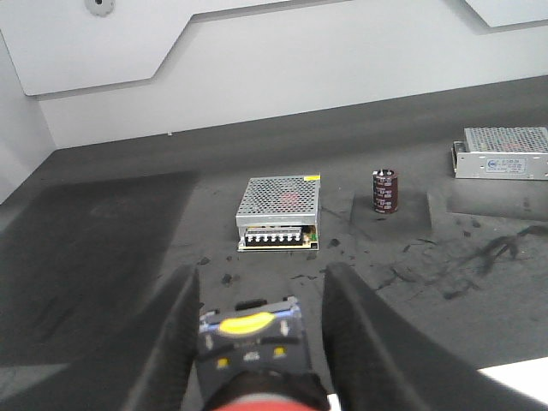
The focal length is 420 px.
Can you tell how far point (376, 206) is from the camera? 21.6 inches
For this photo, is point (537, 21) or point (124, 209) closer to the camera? point (124, 209)
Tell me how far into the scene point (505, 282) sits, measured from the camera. 15.9 inches
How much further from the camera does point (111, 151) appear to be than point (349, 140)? 4.8 inches
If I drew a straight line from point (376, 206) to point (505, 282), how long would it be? 7.0 inches
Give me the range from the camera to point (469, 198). 21.7 inches
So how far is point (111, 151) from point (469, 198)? 27.5 inches
